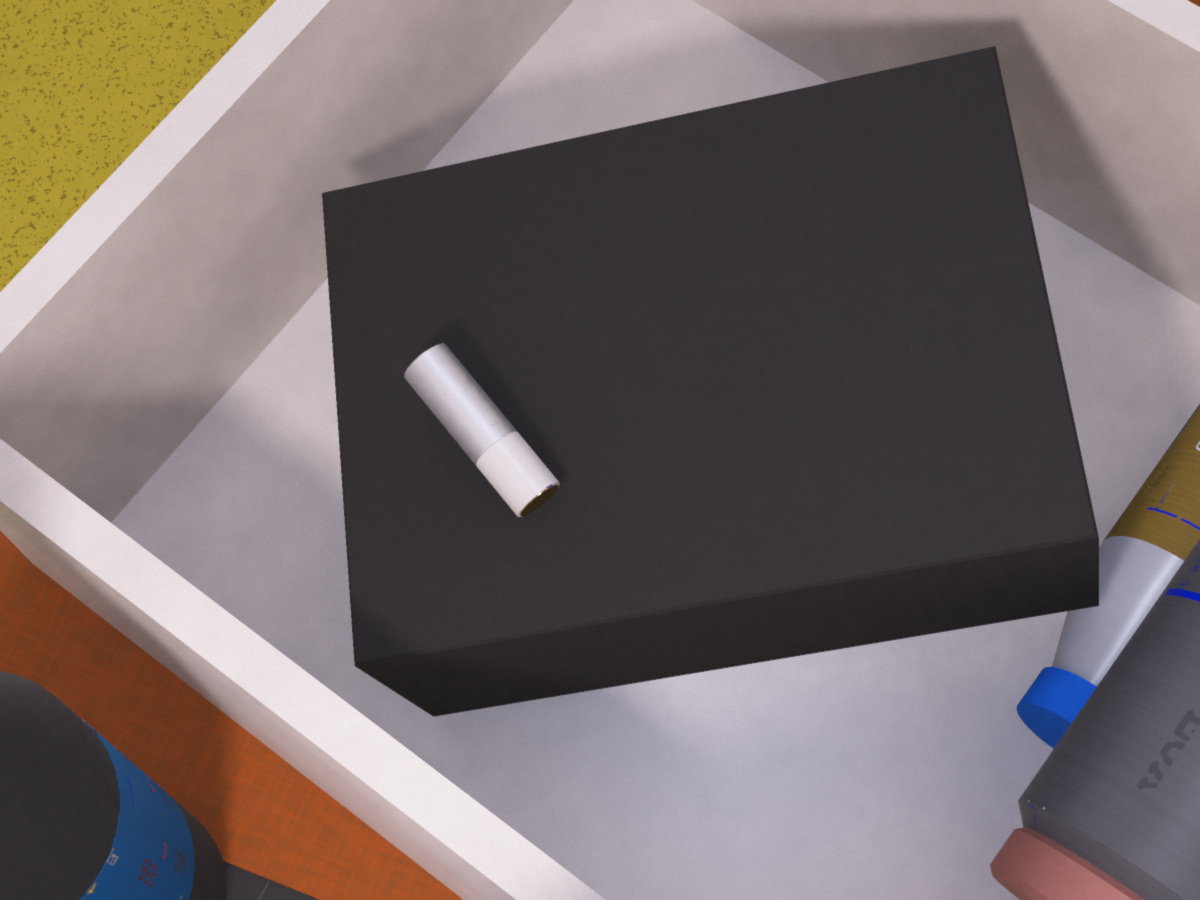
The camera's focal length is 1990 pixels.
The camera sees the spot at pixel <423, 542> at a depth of 21.2 inches.
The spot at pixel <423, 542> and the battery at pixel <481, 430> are 1.5 inches apart.
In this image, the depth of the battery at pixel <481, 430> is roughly 20.6 inches.
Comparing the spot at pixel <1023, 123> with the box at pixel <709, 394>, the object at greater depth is the spot at pixel <1023, 123>.
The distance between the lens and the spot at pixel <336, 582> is 24.1 inches.
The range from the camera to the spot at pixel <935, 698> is 23.2 inches.
